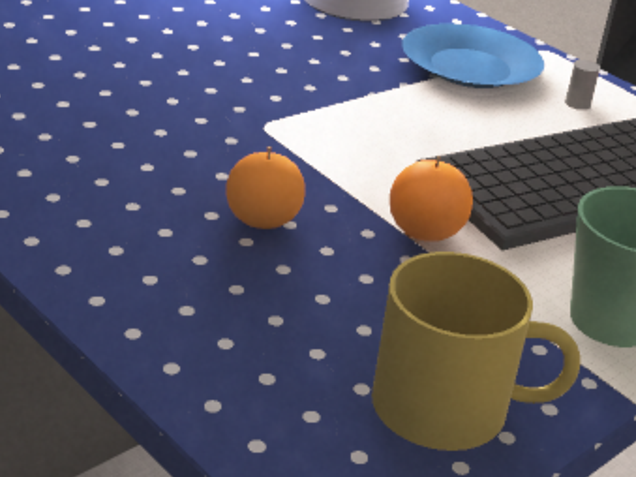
As seen in the photo, which lies farther from the camera: pixel (499, 203) or the plate at pixel (473, 55)? Reply in plain English.
=> The plate at pixel (473, 55) is farther.
Between the cylinder at pixel (582, 85) and pixel (409, 436), what's closest to the camera? Reply in plain English.
=> Pixel (409, 436), I think.
From this vantage point, how far off is the mug at pixel (453, 370)? Reply in plain English.
=> Approximately 26.2in.
Where along the depth axis is pixel (458, 34), counting from the camera? Reply in plain English.
=> Looks like 47.9in.
The cylinder at pixel (582, 85) to the mug at pixel (453, 370), how far? Reply in plain English.
=> I get 20.8in.
